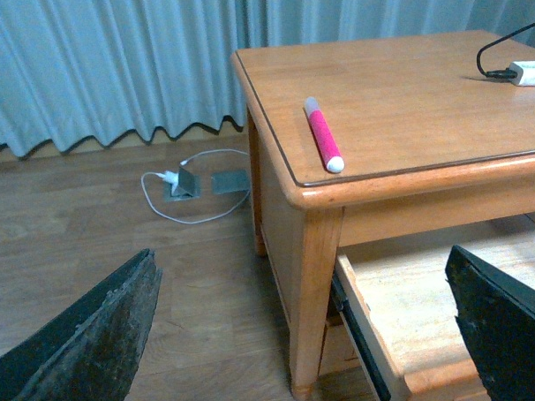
To line up with the drawer at pixel (399, 314), should the gripper sidestep left or right?
Right
Answer right or left: which side of the gripper is the pink marker at pixel (330, 154) on in the image?
Right
To drag the drawer at pixel (399, 314) across to the pink marker at pixel (330, 154), does it go up or down in the image?
Up
